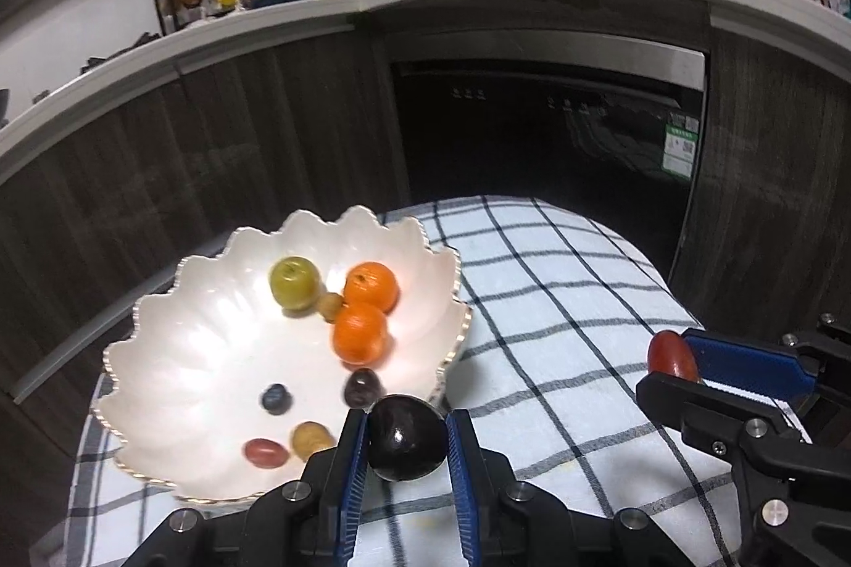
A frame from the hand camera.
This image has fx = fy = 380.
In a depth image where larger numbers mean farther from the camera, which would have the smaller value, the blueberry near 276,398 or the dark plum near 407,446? the dark plum
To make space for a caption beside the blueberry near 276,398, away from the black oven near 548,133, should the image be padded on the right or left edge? left
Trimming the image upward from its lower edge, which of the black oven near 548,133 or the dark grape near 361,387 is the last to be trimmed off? the black oven
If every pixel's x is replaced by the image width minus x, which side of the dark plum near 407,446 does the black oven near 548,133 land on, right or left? left
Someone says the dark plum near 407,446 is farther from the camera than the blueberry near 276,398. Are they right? no
